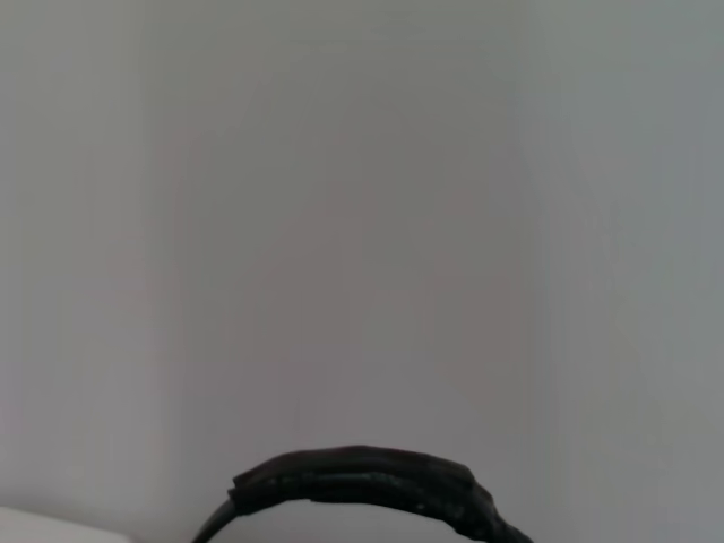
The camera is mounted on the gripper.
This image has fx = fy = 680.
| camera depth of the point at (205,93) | 44 centimetres |
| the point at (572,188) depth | 35 centimetres |
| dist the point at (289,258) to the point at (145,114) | 14 centimetres |
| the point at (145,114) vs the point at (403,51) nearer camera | the point at (403,51) |
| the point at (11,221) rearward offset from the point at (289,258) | 10 centimetres |
